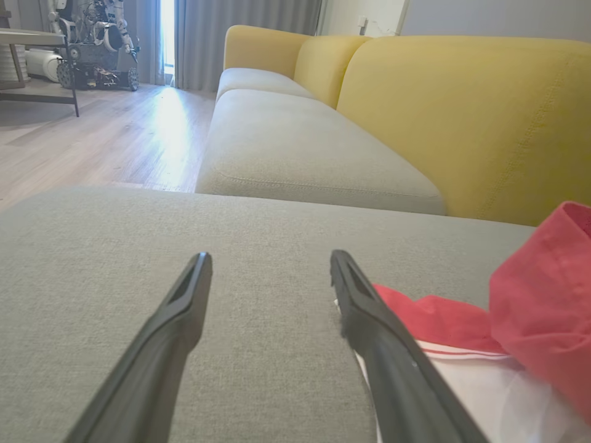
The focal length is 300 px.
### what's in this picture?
A gripper's two dark fingers over a grey sofa seat, with red and white fabric at the right and a yellow backrest behind.

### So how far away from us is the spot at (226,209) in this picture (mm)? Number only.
394

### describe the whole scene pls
It's an indoor room with a long sofa that has grey seat cushions and a yellow back, and some red and white fabric lies on the near cushion by the gripper fingers. At the back left there's a wooden-look floor, part of a table, some robotic-looking equipment on wheels and grey curtains with bright light coming through a gap.

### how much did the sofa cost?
Can't tell from a photo.

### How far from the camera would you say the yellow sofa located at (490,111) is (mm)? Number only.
683

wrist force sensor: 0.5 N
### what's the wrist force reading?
0.5 N

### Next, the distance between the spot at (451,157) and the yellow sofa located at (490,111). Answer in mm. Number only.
127

